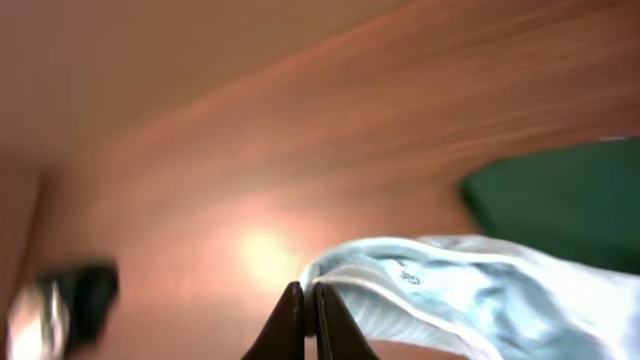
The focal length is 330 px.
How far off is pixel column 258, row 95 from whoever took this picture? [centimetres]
Measured from the camera, pixel column 258, row 95 is 57.5 centimetres away.
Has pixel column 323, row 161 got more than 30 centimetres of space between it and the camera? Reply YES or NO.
YES
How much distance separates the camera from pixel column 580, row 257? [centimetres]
The estimated depth of pixel column 580, row 257 from the camera is 26.7 centimetres.
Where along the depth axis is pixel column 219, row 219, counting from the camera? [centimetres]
The range from the camera to pixel column 219, row 219 is 53.1 centimetres.
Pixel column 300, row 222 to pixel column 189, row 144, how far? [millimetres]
Pixel column 300, row 222 and pixel column 189, row 144 sit about 314 millimetres from each other.
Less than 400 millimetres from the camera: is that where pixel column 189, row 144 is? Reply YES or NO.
NO
